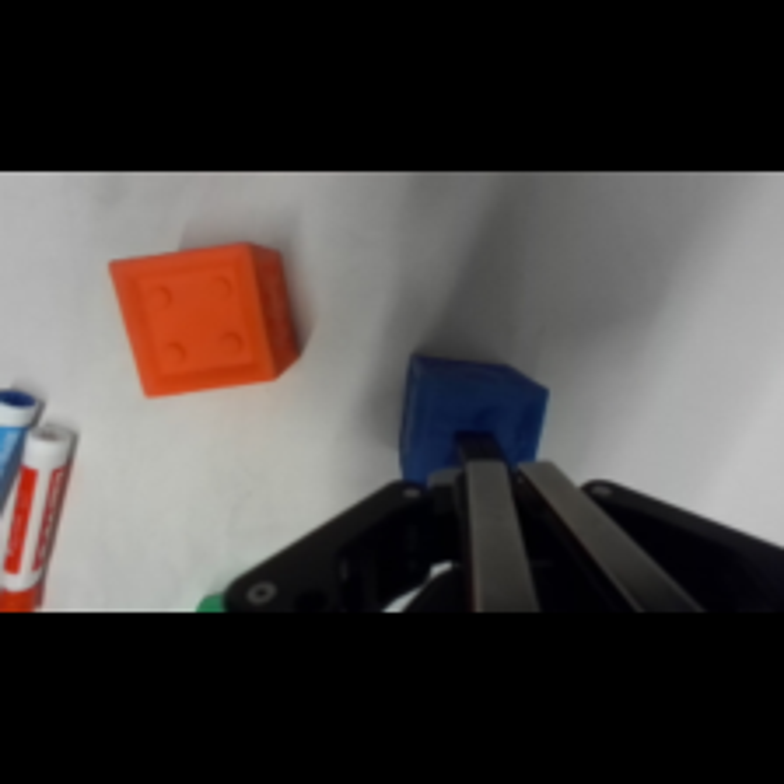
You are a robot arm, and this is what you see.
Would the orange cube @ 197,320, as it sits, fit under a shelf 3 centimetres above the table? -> Nope.
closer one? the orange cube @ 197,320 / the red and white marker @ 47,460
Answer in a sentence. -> That would be the orange cube.
